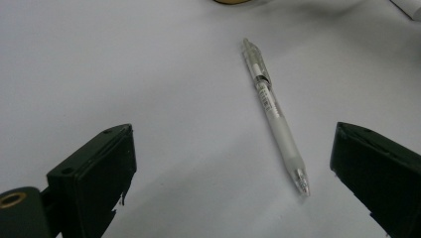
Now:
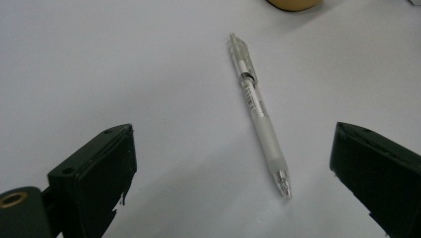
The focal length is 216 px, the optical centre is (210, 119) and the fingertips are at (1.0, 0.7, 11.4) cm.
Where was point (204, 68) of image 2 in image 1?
[219, 70]
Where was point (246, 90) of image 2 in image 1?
[262, 92]
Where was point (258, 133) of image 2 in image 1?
[274, 133]
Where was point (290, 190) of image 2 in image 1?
[308, 188]
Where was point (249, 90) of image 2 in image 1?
[265, 92]
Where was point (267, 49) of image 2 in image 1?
[279, 54]
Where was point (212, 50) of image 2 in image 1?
[227, 53]
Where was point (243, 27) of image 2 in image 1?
[255, 32]
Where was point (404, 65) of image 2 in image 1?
[407, 74]
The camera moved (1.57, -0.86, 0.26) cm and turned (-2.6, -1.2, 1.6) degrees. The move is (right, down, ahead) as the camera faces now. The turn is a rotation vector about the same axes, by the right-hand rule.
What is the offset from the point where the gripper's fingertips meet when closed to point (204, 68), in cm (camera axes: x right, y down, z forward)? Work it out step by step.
Match in image 1: (219, 70)
Lens distortion: small
Corrected for the turn = (219, 70) rotated by (2.6, 1.2, -1.6) degrees = (222, 59)
Disparity in x = 222 - 204 = 18 px
Pixels from centre = 222 - 210 = 12 px
Depth = (focal length * move right - pixels from centre * move ahead) / disparity = (216 * 1.57 - 12 * 0.26) / 18 = (339.12 - 3.12) / 18 = 336 / 18 = 18.7 cm
Right of the camera = (x - centre x) * depth / focal length = (204 - 210) * 18.7 / 216 = -0.5 cm
Down from the camera = (y - centre y) * depth / focal length = (68 - 119) * 18.7 / 216 = -4.4 cm
Offset = (right, down, depth) - fingertips = (-0.5, -4.4, 18.7) - (1.0, 0.7, 11.4) = (-1.5, -5.1, 7.3) cm
If I closed now, would that point be between the fingertips? no
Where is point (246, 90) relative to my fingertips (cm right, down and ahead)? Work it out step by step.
Match in image 1: (262, 92)
Lens distortion: small
Corrected for the turn = (262, 92) rotated by (2.6, 1.2, -1.6) degrees = (266, 80)
Disparity in x = 266 - 246 = 20 px
Pixels from centre = 266 - 210 = 56 px
Depth = (focal length * move right - pixels from centre * move ahead) / disparity = (216 * 1.57 - 56 * 0.26) / 20 = (339.12 - 14.56) / 20 = 324.56 / 20 = 16.2 cm
Right of the camera = (x - centre x) * depth / focal length = (246 - 210) * 16.2 / 216 = 2.7 cm
Down from the camera = (y - centre y) * depth / focal length = (90 - 119) * 16.2 / 216 = -2.2 cm
Offset = (right, down, depth) - fingertips = (2.7, -2.2, 16.2) - (1.0, 0.7, 11.4) = (1.7, -2.9, 4.8) cm
If I closed now, would that point be between the fingertips? no
